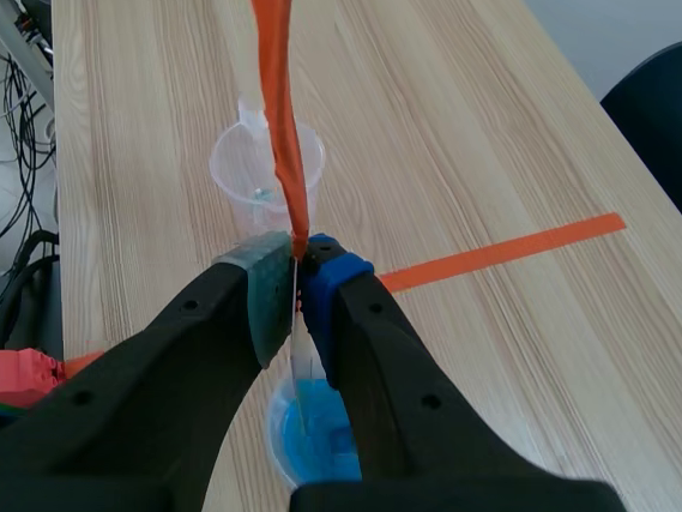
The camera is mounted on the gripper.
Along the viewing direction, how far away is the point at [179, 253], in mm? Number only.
452
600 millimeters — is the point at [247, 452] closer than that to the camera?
Yes.
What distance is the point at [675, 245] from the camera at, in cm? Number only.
45.0
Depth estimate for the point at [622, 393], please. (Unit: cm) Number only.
39.1
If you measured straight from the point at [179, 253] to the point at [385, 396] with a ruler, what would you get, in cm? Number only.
41.7
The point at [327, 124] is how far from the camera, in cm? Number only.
52.4
